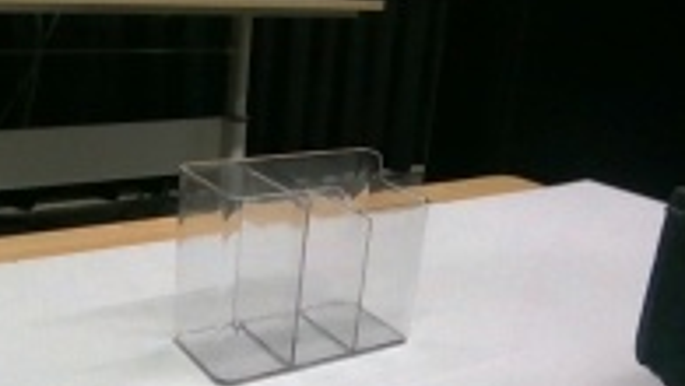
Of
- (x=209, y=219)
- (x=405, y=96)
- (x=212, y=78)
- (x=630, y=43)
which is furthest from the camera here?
(x=405, y=96)

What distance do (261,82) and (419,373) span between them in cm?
212.6

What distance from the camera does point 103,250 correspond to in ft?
1.742

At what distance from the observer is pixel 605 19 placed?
1612 millimetres

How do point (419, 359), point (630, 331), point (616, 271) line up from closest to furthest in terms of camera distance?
point (419, 359), point (630, 331), point (616, 271)

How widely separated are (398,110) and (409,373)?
247.4 centimetres

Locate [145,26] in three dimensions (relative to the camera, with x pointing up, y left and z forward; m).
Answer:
(0.471, 0.554, 2.080)

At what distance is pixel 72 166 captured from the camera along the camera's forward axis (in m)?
1.840

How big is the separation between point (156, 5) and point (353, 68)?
142.9cm

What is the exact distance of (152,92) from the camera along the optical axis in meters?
2.173

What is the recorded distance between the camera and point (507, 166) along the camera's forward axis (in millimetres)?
1751

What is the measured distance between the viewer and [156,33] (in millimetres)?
2109

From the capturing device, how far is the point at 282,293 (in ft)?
1.270

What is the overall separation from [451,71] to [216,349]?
4.644 ft

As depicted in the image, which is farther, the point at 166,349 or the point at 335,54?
the point at 335,54

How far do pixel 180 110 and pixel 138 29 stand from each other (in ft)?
0.934

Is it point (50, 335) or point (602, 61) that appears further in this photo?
point (602, 61)

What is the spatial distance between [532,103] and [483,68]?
0.127 m

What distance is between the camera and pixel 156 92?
2.178 m

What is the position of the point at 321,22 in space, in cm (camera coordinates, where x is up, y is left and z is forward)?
(56.4, 7.8, 254.5)

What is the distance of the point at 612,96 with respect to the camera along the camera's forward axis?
5.283 ft

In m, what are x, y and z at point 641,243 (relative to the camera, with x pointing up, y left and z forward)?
(-0.042, -0.240, 0.683)

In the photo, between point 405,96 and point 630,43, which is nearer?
point 630,43
